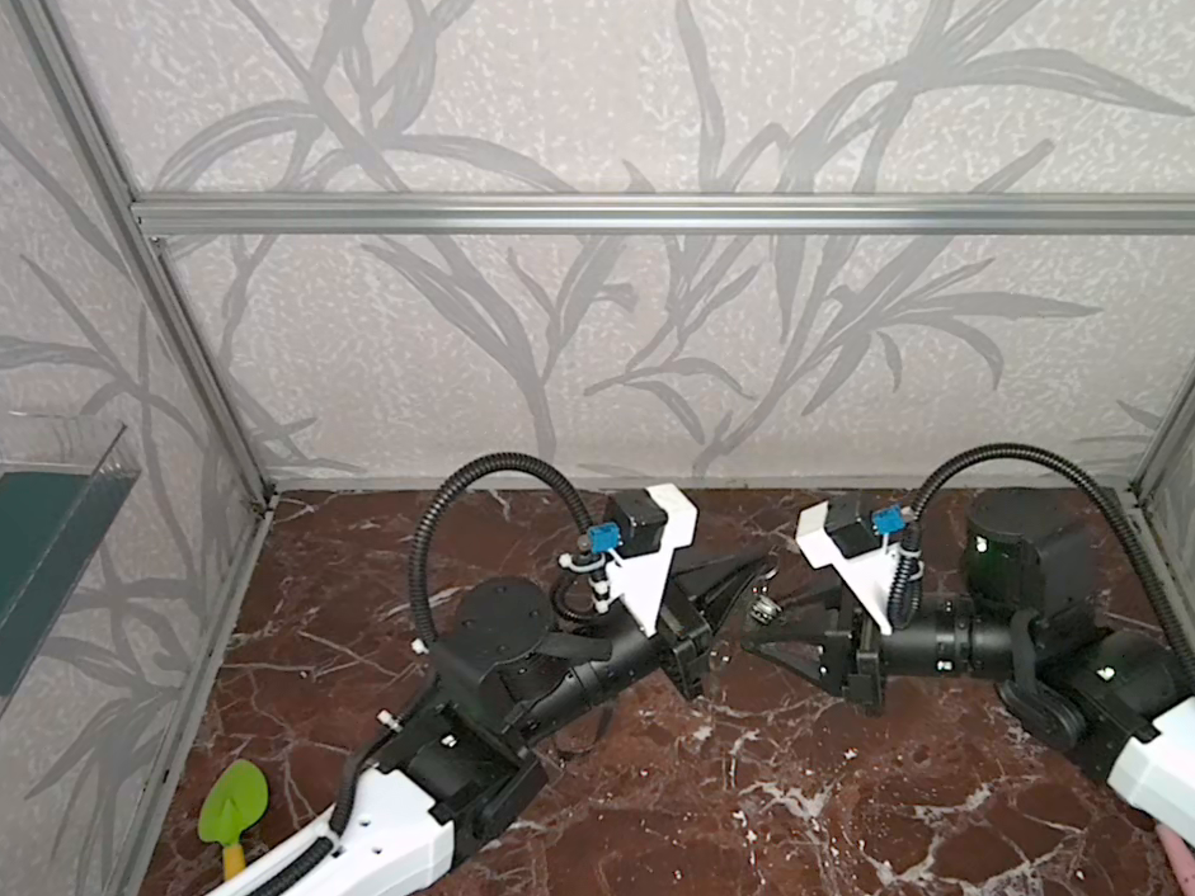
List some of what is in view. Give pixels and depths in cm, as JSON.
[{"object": "aluminium frame crossbar", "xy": [153, 215], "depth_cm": 94.2}]
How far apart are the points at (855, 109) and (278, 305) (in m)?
0.659
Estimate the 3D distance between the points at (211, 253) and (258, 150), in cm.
14.0
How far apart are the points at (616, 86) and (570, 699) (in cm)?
61.3
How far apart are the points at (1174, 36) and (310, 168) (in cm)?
83.5
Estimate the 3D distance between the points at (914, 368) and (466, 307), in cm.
54.4
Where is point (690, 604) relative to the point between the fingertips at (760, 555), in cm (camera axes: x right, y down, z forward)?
-5.0, 3.2, -4.7
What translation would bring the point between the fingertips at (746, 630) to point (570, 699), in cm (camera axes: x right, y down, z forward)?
-11.8, 3.8, -8.6
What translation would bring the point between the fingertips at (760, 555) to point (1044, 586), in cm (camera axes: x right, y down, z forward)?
15.4, 2.0, -10.4
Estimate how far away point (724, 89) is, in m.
0.890
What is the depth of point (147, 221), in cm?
94.5
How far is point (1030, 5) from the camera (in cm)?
84.0
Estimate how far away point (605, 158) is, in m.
0.945
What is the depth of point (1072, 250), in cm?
103.0
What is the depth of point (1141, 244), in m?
1.026
